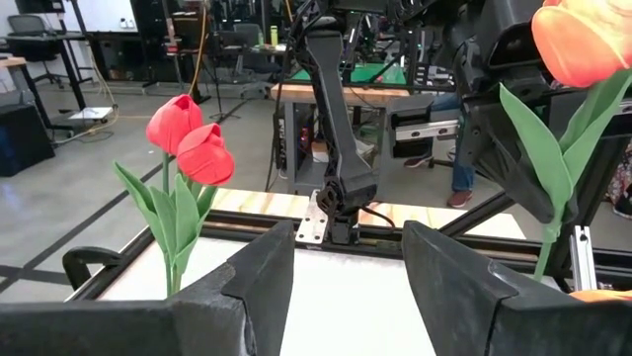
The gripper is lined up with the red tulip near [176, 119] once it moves 115 millimetres to the left and 18 millimetres up.
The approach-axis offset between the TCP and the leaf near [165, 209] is 140 millimetres.
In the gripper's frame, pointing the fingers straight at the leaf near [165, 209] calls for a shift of 136 millimetres to the left and 55 millimetres down.
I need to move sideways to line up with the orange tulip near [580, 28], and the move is 131 millimetres to the right.
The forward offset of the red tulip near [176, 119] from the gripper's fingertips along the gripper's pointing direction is 137 millimetres.
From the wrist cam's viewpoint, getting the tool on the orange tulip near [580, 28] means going up.
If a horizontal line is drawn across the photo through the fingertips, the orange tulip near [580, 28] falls above it.
